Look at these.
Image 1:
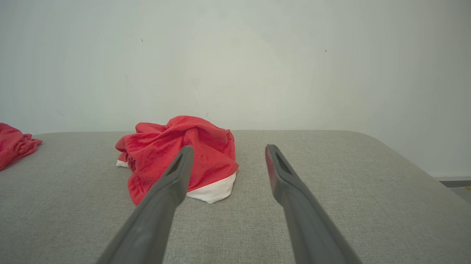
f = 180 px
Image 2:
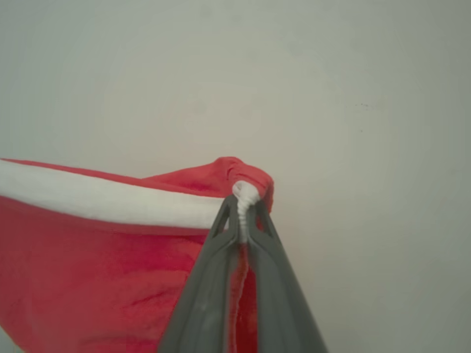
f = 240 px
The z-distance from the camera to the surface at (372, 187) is 24.5 cm.
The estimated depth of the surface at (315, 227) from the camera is 26.3 cm.
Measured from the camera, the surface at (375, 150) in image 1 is 41.0 cm away.
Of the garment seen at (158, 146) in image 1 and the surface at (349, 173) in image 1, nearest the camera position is the garment seen at (158, 146) in image 1.
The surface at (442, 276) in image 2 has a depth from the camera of 23.1 cm.
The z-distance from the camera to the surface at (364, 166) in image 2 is 24.8 cm.
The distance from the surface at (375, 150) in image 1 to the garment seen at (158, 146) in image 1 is 45.7 cm.
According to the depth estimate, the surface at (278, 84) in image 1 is 61.6 cm from the camera.
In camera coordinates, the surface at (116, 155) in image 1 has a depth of 37.6 cm.
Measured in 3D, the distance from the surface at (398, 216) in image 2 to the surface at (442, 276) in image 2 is 8.3 cm.
